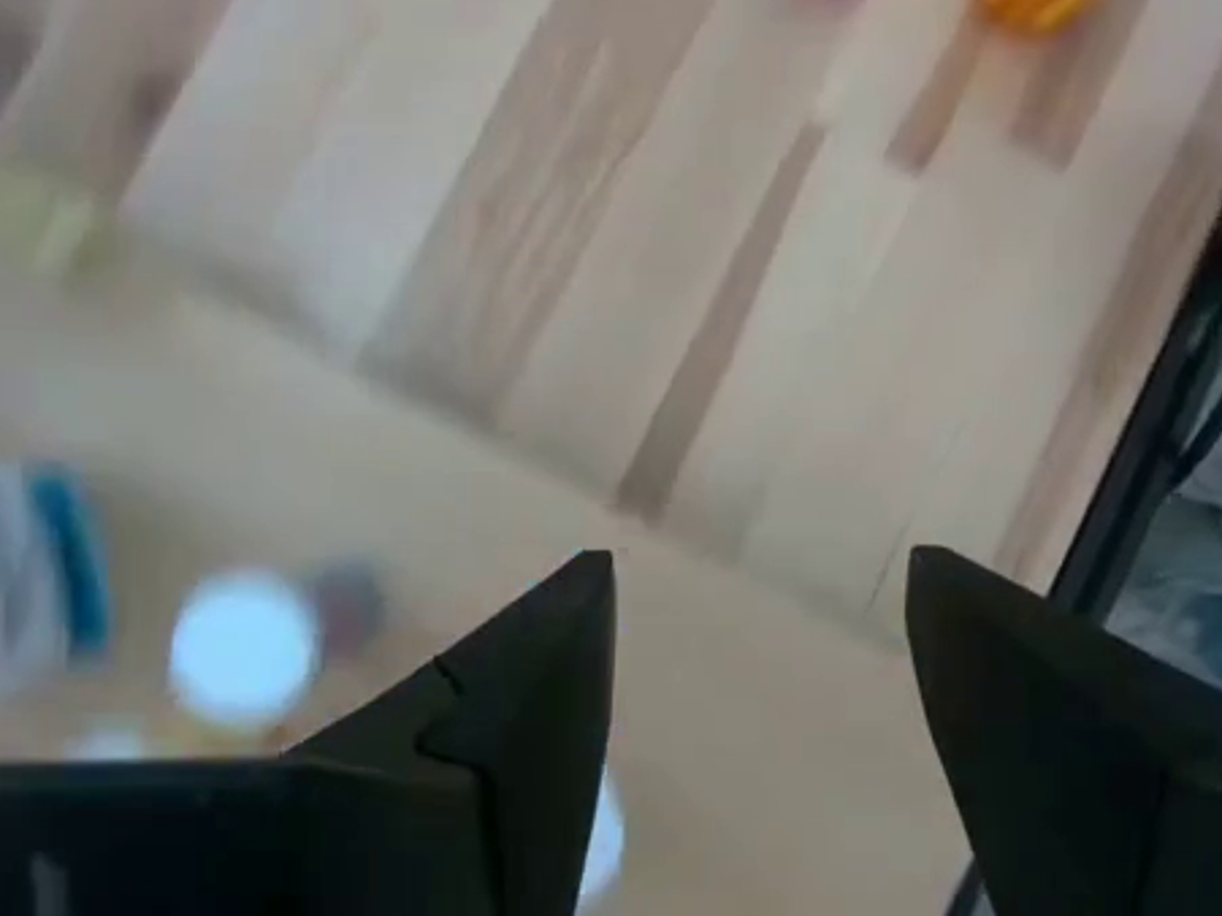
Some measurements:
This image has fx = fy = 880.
[request] I'm curious how wide the white cap near <247, 649> is. Report lengths in millimeters. Number only.
[reply] 27
[request] distance from camera to the white cap near <247, 649>? Report lengths in millimeters. Number only.
[reply] 165
